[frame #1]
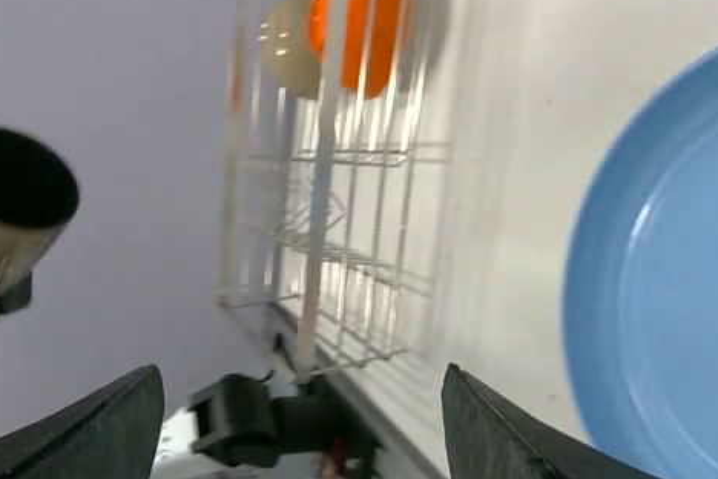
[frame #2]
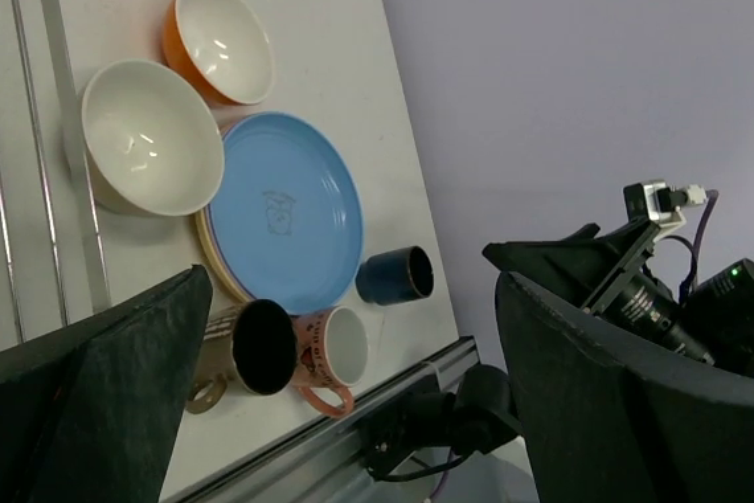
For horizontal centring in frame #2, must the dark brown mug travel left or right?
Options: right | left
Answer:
right
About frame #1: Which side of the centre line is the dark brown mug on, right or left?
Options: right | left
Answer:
left
